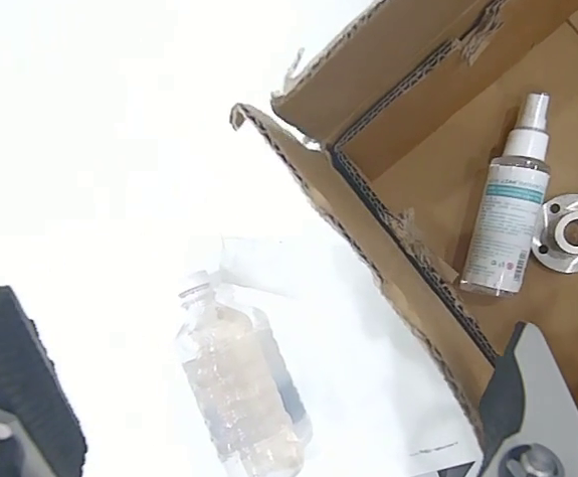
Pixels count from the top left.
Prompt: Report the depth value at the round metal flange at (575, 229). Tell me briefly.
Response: 34.9 cm from the camera.

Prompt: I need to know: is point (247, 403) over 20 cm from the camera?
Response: Yes.

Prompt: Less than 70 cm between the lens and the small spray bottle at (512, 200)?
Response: Yes.

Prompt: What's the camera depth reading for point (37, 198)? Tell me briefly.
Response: Looks like 43.4 cm.

